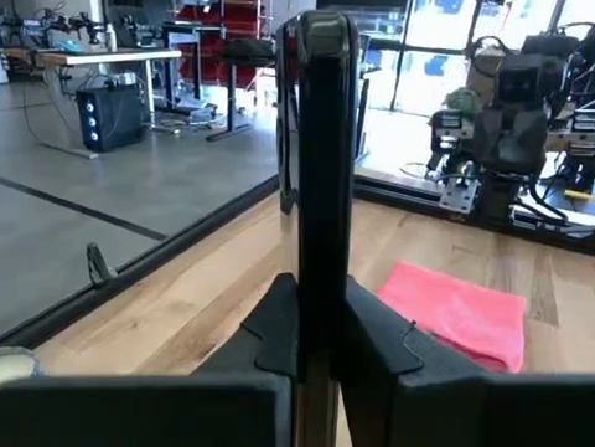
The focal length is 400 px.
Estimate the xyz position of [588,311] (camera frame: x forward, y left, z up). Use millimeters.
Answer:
(500, -354, -107)

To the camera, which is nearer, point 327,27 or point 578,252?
point 327,27

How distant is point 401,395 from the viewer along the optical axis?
0.200 ft

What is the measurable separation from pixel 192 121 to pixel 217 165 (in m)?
1.391

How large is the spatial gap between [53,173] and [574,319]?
10.765 ft

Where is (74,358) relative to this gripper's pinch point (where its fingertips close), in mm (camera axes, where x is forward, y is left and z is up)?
(245, 209, -103)

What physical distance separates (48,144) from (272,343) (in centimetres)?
413.5

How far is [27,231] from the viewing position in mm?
2137

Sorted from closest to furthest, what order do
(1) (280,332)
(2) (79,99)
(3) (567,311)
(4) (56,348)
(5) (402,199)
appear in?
1. (1) (280,332)
2. (4) (56,348)
3. (3) (567,311)
4. (5) (402,199)
5. (2) (79,99)

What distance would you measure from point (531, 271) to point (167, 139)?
3.752m

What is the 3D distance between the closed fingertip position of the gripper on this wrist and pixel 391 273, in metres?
0.440

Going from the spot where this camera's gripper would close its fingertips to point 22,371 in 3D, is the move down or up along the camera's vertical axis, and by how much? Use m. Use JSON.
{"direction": "down", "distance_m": 0.094}

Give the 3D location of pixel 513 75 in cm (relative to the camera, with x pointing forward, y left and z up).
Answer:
(48.0, -25.4, 17.4)

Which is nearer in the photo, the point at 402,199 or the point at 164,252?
the point at 164,252

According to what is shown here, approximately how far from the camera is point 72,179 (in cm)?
284.2

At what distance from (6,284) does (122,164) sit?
166.2 cm

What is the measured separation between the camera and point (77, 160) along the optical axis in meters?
3.194

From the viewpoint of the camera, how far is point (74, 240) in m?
2.083

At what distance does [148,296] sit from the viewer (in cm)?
44.4

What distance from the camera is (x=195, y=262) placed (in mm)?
512

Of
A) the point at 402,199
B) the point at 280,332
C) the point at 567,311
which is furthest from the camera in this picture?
the point at 402,199

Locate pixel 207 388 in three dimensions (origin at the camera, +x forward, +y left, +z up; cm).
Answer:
(3.4, 0.8, -1.4)

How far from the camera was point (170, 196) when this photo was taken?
2.699 m

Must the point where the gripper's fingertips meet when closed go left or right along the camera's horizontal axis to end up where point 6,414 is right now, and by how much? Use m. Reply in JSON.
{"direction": "left", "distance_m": 0.031}

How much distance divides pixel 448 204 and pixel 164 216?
2024 millimetres

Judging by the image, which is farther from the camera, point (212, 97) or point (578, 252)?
point (212, 97)

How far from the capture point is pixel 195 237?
0.557 m
